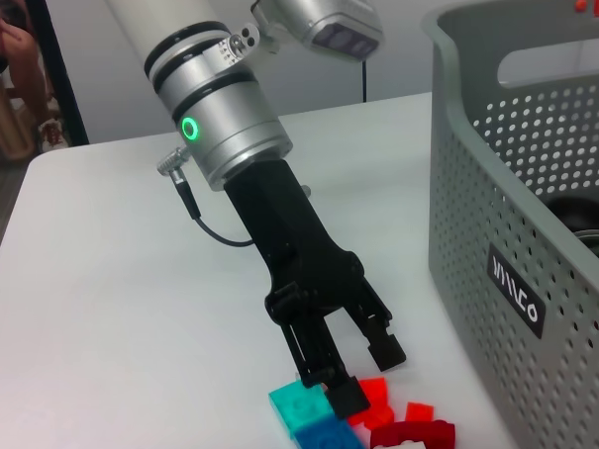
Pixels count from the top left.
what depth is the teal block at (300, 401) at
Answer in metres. 0.367 m
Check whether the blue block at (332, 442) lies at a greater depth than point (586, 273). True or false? true
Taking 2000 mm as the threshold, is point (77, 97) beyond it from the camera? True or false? false
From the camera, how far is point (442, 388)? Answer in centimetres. 38.3 cm
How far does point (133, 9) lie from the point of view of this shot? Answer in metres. 0.341 m
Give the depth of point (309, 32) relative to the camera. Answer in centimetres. 33.2 cm
